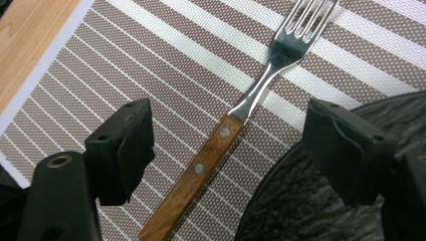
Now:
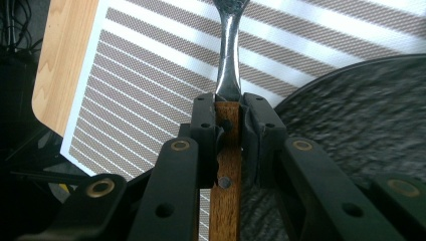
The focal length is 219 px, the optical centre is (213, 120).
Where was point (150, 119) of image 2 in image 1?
hidden
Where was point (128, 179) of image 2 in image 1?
hidden
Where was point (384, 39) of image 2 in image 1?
out of view
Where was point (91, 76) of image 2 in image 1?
[56, 61]
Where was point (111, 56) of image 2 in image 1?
[90, 41]
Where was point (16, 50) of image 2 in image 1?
out of view
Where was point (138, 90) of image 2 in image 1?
[114, 89]
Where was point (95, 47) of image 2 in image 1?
[73, 27]
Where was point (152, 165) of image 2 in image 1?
hidden
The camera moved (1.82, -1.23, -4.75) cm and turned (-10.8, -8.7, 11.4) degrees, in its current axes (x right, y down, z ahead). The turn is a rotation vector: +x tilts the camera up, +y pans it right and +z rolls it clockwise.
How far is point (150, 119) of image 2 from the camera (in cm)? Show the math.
In image 1: hidden, so can't triangulate
Depth by eye ≈ 21.4 cm
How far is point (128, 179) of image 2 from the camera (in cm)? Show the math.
In image 1: hidden, so can't triangulate
Depth by eye ≈ 23.2 cm
